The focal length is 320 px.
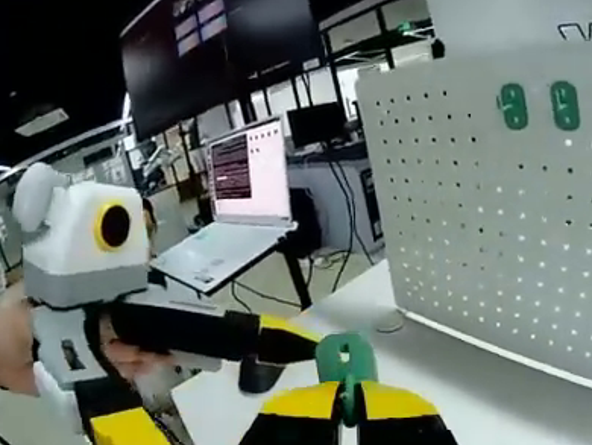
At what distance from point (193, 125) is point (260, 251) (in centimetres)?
386.2

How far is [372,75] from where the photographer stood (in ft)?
1.211

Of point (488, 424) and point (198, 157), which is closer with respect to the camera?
point (488, 424)

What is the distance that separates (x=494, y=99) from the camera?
0.810 ft

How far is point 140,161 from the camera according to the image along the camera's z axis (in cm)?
456.3

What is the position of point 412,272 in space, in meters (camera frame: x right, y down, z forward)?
(0.169, 0.074, 0.444)

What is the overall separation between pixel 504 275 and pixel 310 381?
29.6cm

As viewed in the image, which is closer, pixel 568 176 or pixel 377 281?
pixel 568 176

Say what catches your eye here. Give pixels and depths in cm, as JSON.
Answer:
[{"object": "open laptop", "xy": [237, 201], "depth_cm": 83.2}, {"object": "green hook plate", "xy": [345, 362], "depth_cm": 11.9}]

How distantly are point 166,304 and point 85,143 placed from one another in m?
5.587

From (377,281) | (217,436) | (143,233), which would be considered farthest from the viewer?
(377,281)

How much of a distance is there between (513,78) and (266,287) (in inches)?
87.47

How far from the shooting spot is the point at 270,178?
2.339 ft

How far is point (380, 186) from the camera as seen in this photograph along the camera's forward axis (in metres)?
0.437

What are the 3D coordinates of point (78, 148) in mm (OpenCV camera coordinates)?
(-3654, -1225, 4322)

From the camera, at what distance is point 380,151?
41.0 cm

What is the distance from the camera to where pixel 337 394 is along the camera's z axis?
0.313 ft

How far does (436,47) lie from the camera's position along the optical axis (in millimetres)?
2171
